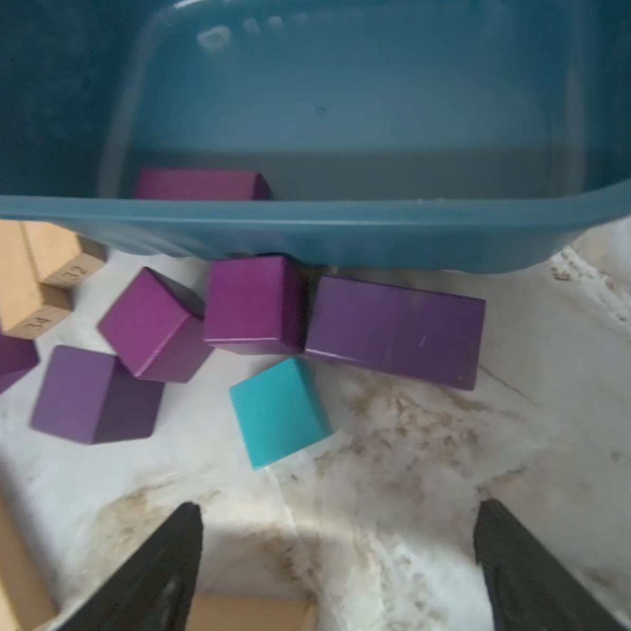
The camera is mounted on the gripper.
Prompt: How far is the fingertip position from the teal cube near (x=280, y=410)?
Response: About 4.5 cm.

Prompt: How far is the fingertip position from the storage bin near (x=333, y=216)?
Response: About 7.5 cm.

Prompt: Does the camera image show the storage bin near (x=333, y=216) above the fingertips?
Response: Yes.

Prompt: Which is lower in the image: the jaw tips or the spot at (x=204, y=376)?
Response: The jaw tips.

